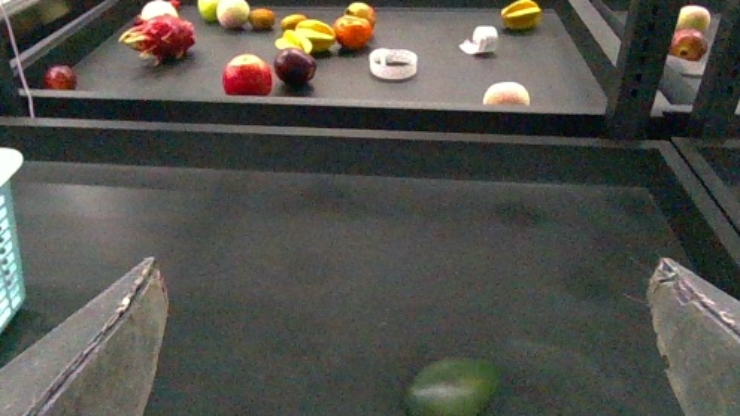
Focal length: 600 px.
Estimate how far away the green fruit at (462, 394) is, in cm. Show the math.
Actual size ≈ 8.4 cm
Endpoints: (405, 394), (496, 394)
Size in pixels = 496 - 405 = 91 px
Distance from the camera = focal length · actual size / size in pixels = 600 · 8.4 / 91 = 55.4 cm
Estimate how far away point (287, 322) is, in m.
0.657
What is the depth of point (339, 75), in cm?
121.6
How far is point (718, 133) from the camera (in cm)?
88.8
